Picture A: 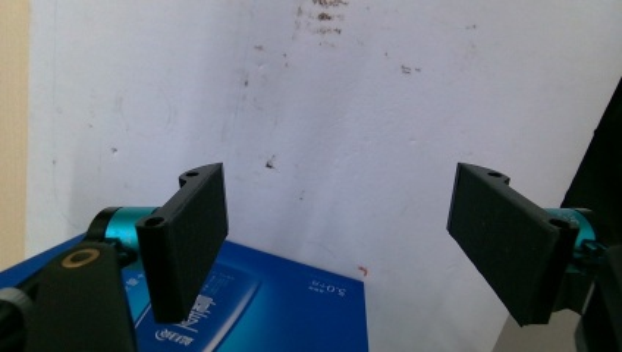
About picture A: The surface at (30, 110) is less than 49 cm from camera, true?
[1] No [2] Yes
2
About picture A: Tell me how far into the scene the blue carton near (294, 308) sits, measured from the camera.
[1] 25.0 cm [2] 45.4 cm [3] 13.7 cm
1
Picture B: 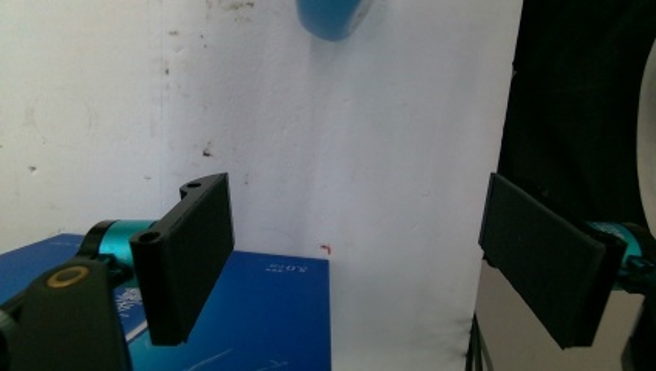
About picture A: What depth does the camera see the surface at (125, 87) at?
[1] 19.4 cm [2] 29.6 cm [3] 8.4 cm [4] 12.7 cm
2
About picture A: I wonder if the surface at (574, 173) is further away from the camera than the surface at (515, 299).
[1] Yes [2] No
1
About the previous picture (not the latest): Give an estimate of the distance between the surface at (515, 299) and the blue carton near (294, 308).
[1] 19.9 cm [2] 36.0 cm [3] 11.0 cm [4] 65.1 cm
1
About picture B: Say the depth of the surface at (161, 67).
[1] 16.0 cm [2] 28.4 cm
2
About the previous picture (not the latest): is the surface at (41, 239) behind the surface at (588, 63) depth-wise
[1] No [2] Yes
2
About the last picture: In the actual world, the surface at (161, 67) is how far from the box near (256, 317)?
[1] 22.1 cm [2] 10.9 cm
1
